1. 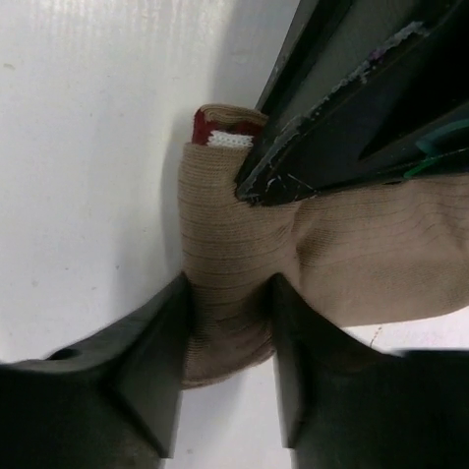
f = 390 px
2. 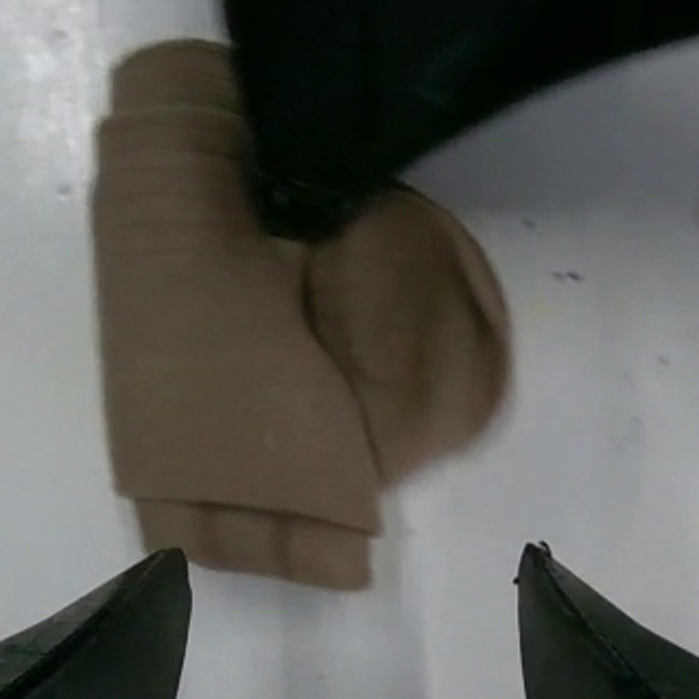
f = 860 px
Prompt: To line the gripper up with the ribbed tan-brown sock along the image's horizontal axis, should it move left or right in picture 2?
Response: left

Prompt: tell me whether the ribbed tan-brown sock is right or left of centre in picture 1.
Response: right

